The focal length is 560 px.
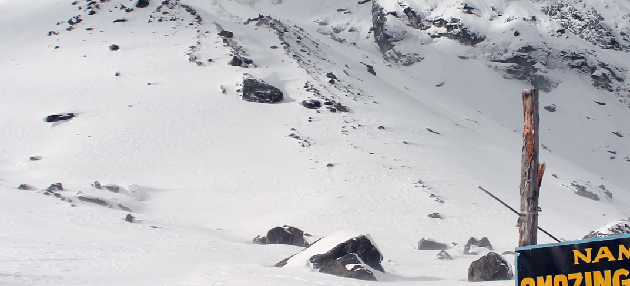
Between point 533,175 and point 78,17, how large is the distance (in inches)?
2911

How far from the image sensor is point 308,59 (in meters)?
66.8

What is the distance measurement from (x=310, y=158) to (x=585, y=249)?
3816cm

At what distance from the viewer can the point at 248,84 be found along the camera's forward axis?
2138 inches

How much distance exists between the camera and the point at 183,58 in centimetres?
6149

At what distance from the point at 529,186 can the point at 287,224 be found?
27.4 meters

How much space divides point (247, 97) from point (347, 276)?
119 ft

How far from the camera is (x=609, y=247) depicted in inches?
161

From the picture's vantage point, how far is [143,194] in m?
35.3

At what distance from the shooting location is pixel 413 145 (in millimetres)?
45512

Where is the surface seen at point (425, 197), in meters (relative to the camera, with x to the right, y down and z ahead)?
(7.17, 3.50, 35.91)

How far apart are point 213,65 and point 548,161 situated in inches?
1383

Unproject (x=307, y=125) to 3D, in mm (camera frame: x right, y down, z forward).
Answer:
(-534, -1468, 48548)

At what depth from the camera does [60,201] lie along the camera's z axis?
29.4 metres

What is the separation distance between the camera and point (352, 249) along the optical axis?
20.3m

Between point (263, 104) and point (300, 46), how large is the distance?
66.7 ft

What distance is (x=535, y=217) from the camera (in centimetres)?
472

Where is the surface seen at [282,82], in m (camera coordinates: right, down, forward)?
(-3.17, -6.09, 58.54)
